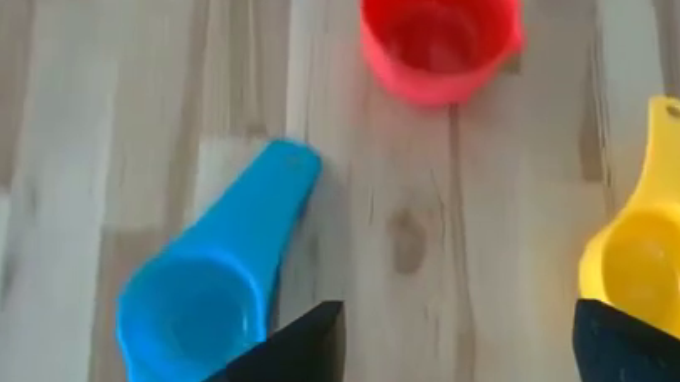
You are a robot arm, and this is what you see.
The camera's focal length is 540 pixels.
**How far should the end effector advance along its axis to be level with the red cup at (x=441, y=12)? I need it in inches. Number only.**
9.3

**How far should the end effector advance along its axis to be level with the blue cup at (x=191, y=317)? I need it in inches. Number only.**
5.0

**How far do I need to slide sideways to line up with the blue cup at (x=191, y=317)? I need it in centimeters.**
left 11.6

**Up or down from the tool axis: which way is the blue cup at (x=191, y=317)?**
down

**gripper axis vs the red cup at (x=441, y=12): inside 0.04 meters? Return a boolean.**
false

